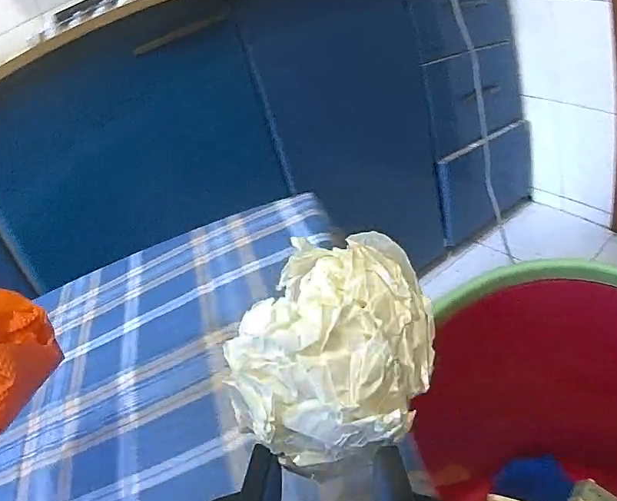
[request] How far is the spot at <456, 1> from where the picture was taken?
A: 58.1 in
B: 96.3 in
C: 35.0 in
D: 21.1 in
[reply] C
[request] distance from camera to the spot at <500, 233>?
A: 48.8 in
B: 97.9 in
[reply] A
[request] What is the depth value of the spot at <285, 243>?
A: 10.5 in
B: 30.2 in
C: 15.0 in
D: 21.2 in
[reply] C
